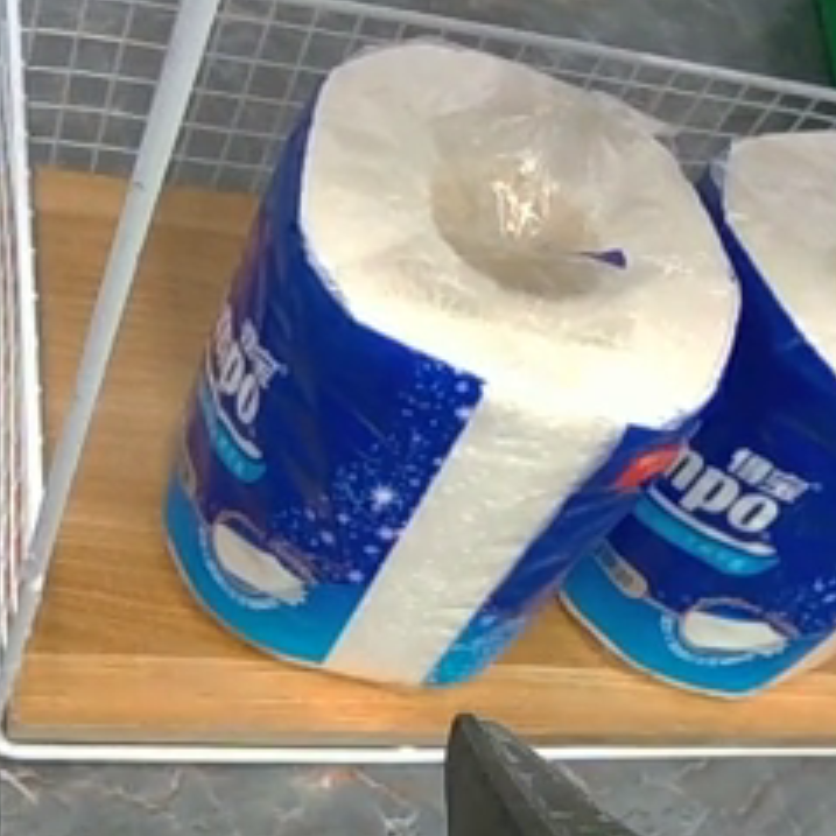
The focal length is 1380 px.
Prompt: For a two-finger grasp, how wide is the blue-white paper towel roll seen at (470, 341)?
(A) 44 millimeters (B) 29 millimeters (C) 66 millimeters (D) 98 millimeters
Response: D

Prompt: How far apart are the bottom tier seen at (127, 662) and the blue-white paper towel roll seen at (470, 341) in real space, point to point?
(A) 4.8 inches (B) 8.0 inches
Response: A

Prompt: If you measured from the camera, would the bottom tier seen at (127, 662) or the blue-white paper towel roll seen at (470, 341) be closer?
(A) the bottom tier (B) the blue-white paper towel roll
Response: B

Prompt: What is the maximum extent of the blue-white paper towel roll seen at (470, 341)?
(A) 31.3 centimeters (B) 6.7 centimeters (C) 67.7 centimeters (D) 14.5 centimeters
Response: D

